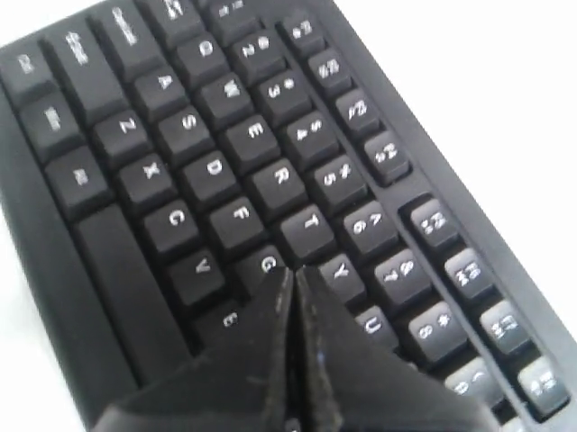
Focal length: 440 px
* **wrist frame vert delta from the gripper's centerline to the keyboard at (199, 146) (m):** up 0.04
* **TCP to the keyboard along tool axis (m):** 0.05
* **the keyboard left/right from fingers (m):** left 0.03
